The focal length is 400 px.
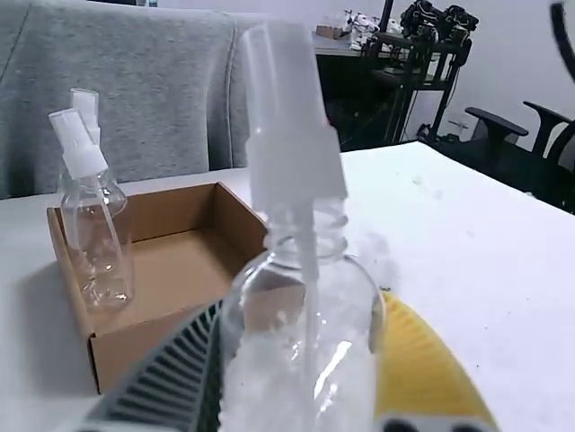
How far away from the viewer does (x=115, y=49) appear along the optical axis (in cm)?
39.1

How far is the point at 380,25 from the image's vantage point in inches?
75.07

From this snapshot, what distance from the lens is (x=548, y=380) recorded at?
304mm

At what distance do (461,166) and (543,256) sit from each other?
0.26 m

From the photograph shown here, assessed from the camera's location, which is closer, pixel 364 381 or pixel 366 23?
pixel 364 381

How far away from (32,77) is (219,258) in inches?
9.28

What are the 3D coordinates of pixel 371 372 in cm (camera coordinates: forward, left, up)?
(12.2, -2.5, -4.7)

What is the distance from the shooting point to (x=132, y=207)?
0.37 m

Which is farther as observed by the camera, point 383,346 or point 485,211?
point 485,211

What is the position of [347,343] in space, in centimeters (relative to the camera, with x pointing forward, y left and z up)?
(12.5, -1.8, -3.9)

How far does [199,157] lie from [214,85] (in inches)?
3.59

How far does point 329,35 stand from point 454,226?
1.92m

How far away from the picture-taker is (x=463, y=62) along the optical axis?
188.2 cm

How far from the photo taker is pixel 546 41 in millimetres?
2062

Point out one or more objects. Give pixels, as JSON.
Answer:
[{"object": "clear bottle", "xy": [300, 306]}, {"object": "cardboard box", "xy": [144, 346]}]

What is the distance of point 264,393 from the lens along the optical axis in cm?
12.4

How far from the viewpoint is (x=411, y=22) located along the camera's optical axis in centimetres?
177.8

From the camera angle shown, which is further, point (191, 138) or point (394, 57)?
point (394, 57)
